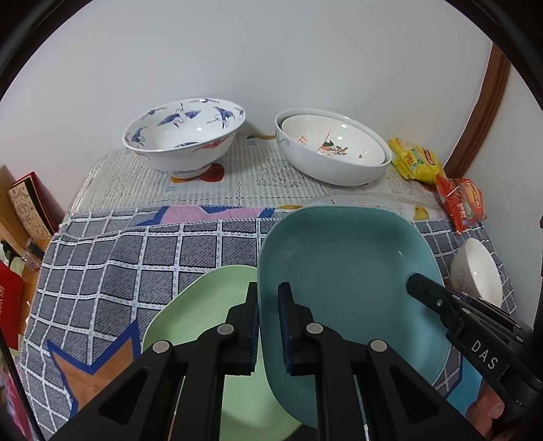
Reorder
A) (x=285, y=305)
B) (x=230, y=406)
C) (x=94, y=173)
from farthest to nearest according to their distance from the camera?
(x=94, y=173)
(x=230, y=406)
(x=285, y=305)

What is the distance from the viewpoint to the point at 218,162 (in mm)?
318

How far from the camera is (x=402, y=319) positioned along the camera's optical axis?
0.13 metres

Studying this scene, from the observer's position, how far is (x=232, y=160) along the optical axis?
1.057 ft

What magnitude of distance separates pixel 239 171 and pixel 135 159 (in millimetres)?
201

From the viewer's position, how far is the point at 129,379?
46mm

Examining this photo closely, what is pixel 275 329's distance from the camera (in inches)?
4.70

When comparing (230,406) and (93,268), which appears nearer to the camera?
(230,406)

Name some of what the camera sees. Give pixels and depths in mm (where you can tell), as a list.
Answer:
- teal plate (346, 271): 149 mm
- blue-patterned bowl (185, 142)
- green plate (204, 315): 169 mm
- table (119, 265): 177 mm

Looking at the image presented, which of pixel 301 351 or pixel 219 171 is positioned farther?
pixel 219 171

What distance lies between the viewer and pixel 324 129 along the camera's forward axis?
14.03 inches

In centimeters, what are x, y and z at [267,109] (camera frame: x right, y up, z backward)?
(-0.1, 23.9, -34.2)

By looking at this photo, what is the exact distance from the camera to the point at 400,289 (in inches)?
5.51

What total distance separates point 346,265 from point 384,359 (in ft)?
0.32

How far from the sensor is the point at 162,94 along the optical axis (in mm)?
276

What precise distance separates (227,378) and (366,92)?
51.2 cm

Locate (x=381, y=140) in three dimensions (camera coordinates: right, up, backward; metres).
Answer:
(0.202, 0.171, -0.305)
